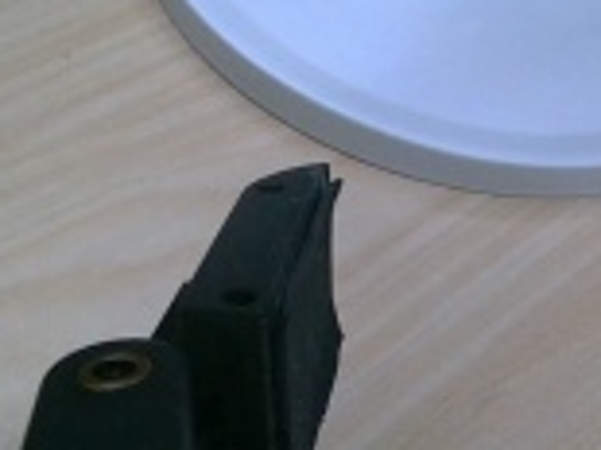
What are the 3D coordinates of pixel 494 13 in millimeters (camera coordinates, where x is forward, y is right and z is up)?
(242, 57, 62)

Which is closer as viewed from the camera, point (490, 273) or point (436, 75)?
point (490, 273)

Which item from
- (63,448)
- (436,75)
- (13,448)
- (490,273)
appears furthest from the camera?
(436,75)

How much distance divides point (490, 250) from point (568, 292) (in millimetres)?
22

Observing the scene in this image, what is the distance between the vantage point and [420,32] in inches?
9.20

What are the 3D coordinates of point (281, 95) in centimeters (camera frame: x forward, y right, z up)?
(21.8, -0.4, 3.3)

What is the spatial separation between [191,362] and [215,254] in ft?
0.045

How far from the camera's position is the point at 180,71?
231 millimetres

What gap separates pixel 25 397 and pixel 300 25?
0.116 m

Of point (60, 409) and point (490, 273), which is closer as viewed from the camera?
point (60, 409)

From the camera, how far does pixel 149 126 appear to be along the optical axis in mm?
219

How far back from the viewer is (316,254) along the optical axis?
3.84 inches

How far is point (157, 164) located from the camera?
21.2cm

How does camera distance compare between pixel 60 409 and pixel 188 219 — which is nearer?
pixel 60 409

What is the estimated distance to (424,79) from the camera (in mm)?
222

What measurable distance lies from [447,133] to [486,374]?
0.204 feet

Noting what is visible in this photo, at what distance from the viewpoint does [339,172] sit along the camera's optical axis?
0.706 feet

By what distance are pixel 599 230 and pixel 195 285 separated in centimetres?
15.4

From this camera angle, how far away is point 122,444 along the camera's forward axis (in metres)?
0.068

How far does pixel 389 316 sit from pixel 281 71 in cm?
7.0

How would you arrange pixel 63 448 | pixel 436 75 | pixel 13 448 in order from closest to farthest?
pixel 63 448 → pixel 13 448 → pixel 436 75

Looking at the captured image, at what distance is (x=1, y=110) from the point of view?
0.714ft

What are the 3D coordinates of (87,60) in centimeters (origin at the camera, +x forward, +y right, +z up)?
(23.0, -5.4, 4.3)
